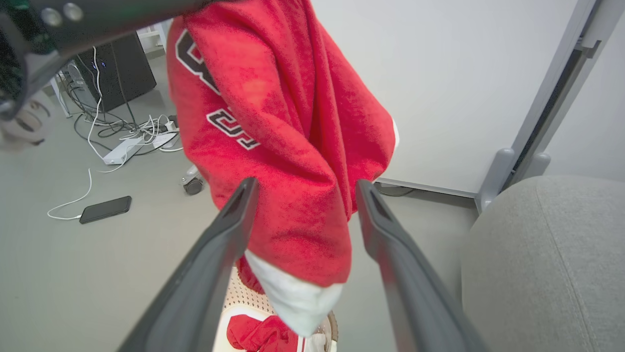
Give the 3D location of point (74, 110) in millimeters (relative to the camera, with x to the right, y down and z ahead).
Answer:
(-1629, -446, 1561)

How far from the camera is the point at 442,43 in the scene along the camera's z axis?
51.8 centimetres

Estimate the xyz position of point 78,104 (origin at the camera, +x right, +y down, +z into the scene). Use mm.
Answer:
(-1542, -471, 1501)

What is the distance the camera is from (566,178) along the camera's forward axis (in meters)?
0.372

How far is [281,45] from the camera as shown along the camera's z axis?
3.85 inches

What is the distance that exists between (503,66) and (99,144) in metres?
1.686

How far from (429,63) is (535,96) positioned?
0.793ft

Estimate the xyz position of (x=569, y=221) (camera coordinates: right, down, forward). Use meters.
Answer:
(0.326, 0.058, 0.297)

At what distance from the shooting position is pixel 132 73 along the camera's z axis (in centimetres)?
170.1

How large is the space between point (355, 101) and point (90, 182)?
4.157 ft

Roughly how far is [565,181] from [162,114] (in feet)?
5.840

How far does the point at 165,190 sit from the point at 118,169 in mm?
324

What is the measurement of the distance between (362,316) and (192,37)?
1.964 feet

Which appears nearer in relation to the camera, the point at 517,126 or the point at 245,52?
the point at 245,52

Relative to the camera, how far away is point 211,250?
6.9 cm

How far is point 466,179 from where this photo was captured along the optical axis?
694 mm

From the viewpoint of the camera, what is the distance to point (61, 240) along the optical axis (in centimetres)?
72.9

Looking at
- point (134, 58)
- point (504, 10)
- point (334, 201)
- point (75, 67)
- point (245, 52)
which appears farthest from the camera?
point (134, 58)

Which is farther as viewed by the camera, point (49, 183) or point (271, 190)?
point (49, 183)

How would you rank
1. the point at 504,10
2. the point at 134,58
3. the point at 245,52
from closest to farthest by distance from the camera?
the point at 245,52, the point at 504,10, the point at 134,58

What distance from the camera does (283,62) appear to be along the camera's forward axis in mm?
100

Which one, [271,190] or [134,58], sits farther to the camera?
[134,58]

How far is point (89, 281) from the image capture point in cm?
61.8
